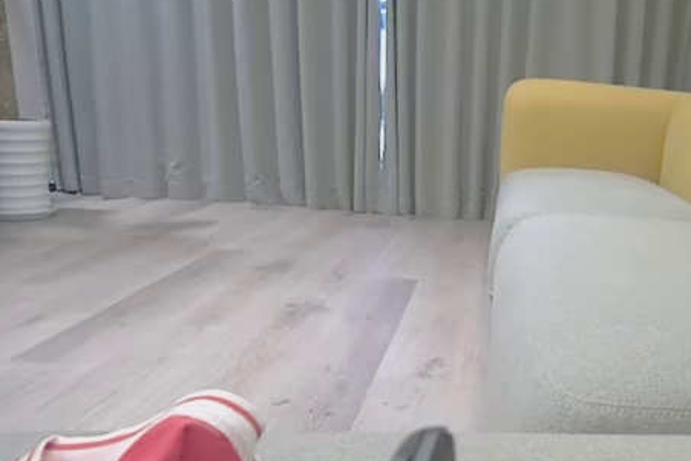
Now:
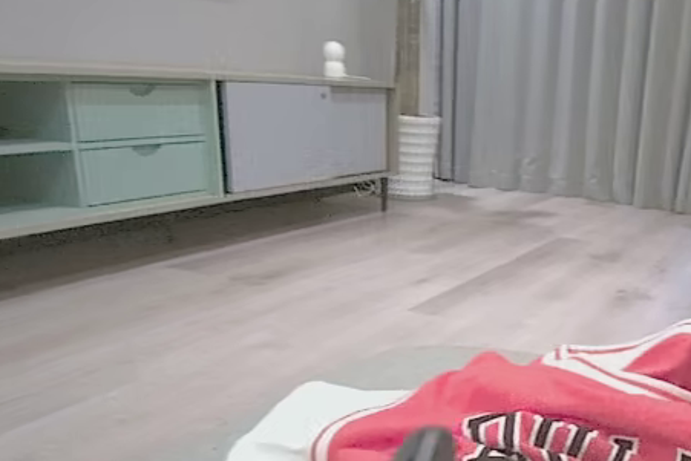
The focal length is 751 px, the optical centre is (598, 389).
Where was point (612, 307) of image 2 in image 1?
[279, 324]
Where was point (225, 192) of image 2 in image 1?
out of view
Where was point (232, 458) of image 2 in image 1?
out of view
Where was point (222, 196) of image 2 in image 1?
out of view
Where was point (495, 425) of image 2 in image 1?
out of view
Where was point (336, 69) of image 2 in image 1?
out of view
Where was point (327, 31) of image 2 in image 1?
out of view
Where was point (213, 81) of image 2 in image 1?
out of view
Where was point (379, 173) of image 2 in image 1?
out of view
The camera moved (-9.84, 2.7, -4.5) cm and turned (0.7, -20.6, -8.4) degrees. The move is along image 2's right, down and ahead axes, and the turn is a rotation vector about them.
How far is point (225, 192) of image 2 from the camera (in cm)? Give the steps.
Match in image 1: out of view, so can't triangulate
Depth ~ 220.4 cm
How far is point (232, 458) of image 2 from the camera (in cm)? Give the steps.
Match in image 1: out of view, so can't triangulate
Depth ~ 38.7 cm
